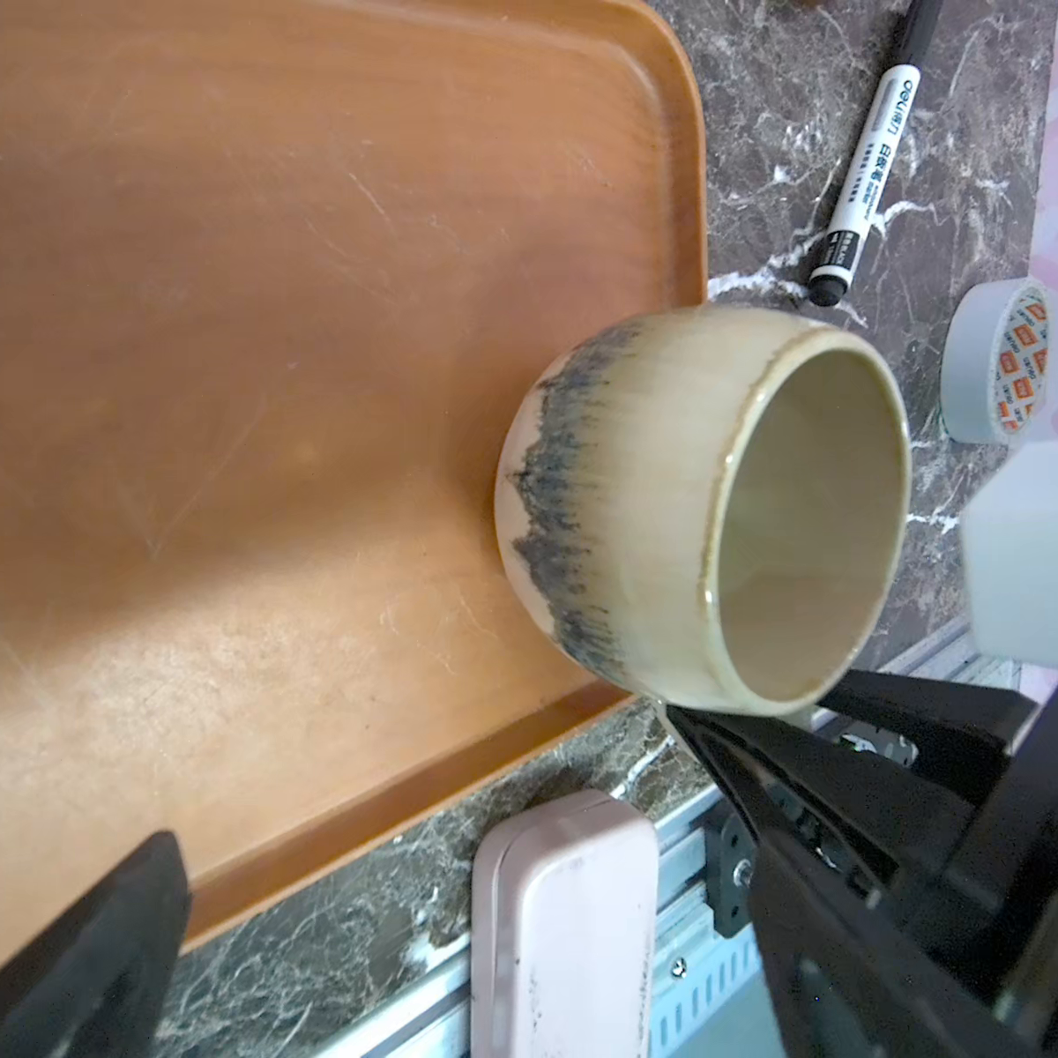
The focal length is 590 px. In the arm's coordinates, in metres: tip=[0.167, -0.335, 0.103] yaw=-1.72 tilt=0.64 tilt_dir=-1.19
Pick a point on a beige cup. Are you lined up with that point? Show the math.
Beige cup: pixel (628, 502)
Spot straight below the gripper: (295, 674)
Offset right in the picture: about 0.053 m
Offset up in the picture: about 0.049 m
Picture right, in the arm's axes = (cos(yaw), sin(yaw)) = (cos(-1.72), sin(-1.72)) = (-0.149, -0.989)
Picture up, in the arm's axes = (-sin(yaw), cos(yaw)) = (0.989, -0.149)
Move = offset right * picture right + offset up * picture up = 0.053 * (-0.149, -0.989) + 0.049 * (0.989, -0.149) = (0.041, -0.060) m
Goal = tip + move = (0.167, -0.335) + (0.041, -0.060) = (0.208, -0.395) m
Length of the move = sqrt(0.041^2 + (-0.060)^2) = 0.073 m
Lined up (within 0.02 m)? 0.073 >= 0.02, so no
